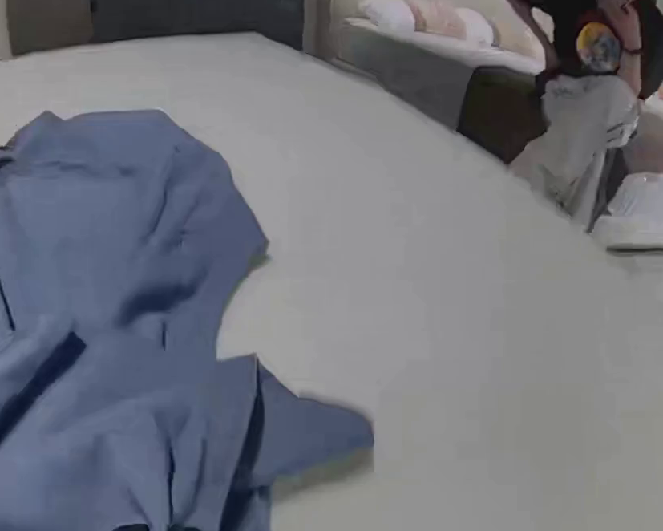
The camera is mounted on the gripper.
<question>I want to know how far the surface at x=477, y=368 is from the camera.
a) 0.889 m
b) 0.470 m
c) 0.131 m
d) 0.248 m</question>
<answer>d</answer>
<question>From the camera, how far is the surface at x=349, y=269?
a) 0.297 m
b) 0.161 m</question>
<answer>a</answer>
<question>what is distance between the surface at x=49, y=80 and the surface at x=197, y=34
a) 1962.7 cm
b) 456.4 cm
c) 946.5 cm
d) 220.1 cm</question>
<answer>d</answer>
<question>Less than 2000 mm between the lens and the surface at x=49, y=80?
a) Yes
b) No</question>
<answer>a</answer>
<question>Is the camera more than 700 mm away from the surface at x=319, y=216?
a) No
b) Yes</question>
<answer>a</answer>
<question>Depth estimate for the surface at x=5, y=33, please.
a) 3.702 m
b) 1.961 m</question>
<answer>b</answer>
